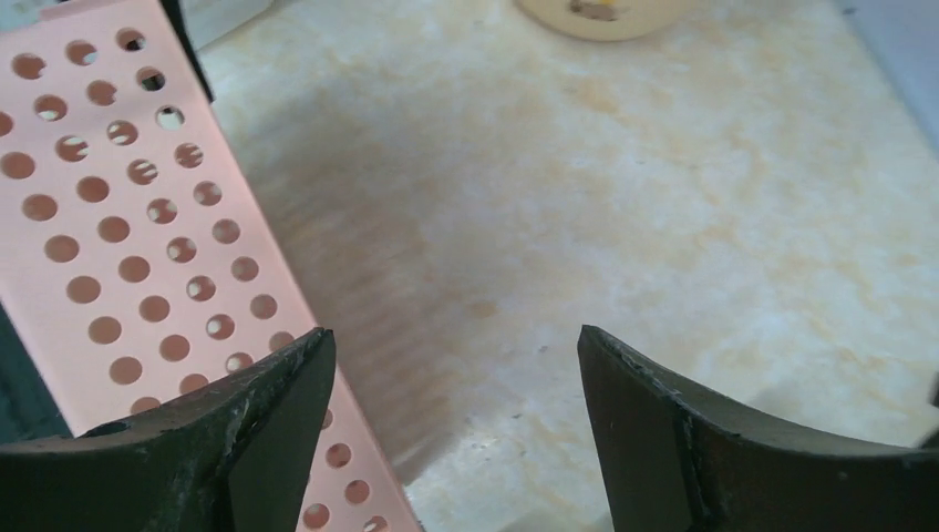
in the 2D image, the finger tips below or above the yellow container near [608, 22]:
below
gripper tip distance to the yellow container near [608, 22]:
33.8 cm
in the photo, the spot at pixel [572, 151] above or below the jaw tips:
above
